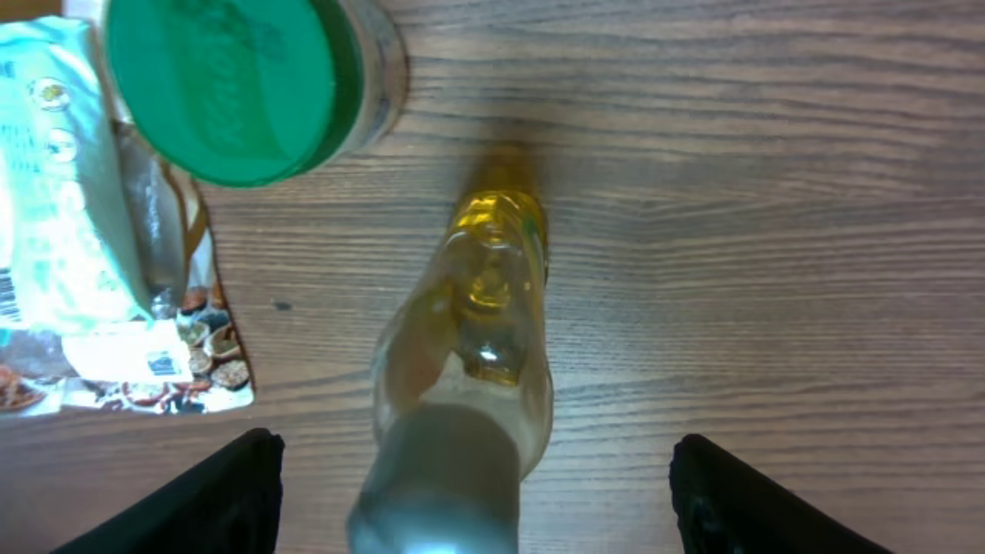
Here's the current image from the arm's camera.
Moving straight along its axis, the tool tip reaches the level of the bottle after one centimetre.
